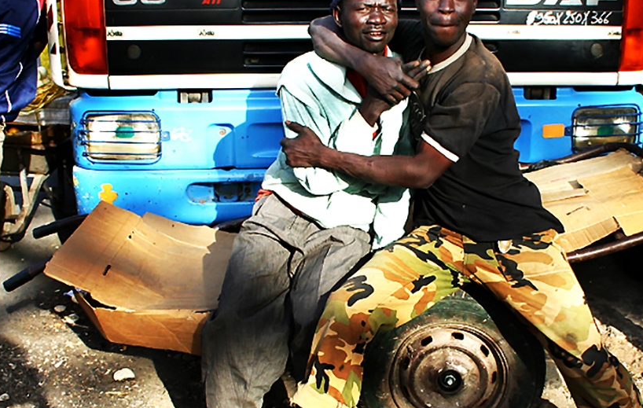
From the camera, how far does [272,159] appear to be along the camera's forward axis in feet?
13.7

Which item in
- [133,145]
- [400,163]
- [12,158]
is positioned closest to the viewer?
[400,163]

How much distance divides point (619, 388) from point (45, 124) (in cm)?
389

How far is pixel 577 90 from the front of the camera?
4425 mm

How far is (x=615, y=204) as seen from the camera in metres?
3.83

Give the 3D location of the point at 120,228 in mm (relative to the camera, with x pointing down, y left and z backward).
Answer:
(117, 930, -3967)

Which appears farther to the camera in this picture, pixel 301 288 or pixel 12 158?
pixel 12 158

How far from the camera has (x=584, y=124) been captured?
4.36 m

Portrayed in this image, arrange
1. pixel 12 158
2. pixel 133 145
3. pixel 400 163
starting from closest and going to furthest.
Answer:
pixel 400 163 → pixel 133 145 → pixel 12 158

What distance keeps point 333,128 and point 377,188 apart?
0.28 m

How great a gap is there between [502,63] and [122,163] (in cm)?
196

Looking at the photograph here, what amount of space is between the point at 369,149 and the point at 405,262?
471 millimetres

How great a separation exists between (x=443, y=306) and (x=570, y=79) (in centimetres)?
176

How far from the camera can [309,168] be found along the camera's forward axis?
10.5 ft

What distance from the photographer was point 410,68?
3037 millimetres

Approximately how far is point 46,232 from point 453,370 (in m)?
2.16

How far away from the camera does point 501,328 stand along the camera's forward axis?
10.4 ft

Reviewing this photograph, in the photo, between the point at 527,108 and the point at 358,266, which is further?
the point at 527,108

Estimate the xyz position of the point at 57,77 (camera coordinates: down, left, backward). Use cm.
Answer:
(-62, 131, -433)

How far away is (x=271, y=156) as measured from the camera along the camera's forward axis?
419 cm

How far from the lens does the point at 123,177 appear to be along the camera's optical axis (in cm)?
416

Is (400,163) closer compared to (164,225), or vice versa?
(400,163)

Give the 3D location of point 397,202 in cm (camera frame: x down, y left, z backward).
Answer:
(-1, -30, -325)
